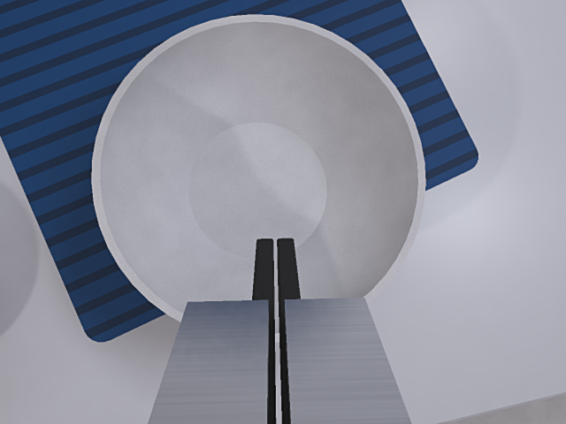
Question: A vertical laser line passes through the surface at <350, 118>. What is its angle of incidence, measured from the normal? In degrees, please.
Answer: 50°

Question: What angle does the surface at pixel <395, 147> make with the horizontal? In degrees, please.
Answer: 65°

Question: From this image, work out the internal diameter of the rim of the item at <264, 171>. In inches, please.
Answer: 5.9 inches

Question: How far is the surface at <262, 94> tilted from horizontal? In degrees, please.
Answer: 44°

